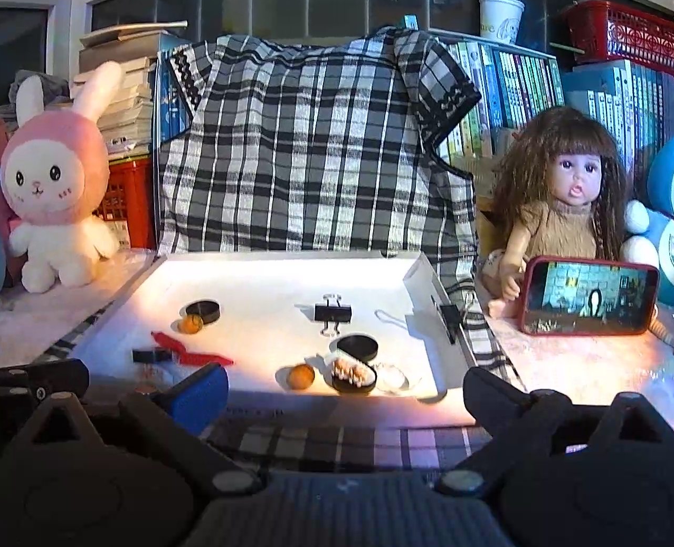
Question: Can you tell if the surface at 296,282 is more than 20 in away from the camera? Write 1 for yes and 0 for no.
Answer: 0

Question: what is distance of the surface at 263,203 to the camera
Report lengths in inches.
Answer: The estimated depth of the surface at 263,203 from the camera is 17.5 in.

Question: Please give distance of the surface at 281,148 from the surface at 296,282. Report lengths in inches.
Answer: The distance from the surface at 281,148 to the surface at 296,282 is 6.4 in.

Question: What's the range from the camera to the surface at 281,148? Report lengths in inches.
Answer: The picture puts the surface at 281,148 at a depth of 17.9 in.

Question: From the camera, how far is the surface at 55,201? Report lengths in inches.
Answer: The range from the camera to the surface at 55,201 is 15.2 in.

Question: Is the surface at 412,232 less than 30 in out from the lens? Write 1 for yes and 0 for no.
Answer: 1

Question: How far do you reckon the surface at 412,232 is from the surface at 263,203? Report lengths in inches.
Answer: In the real scene, the surface at 412,232 and the surface at 263,203 are separated by 7.0 in, point to point.

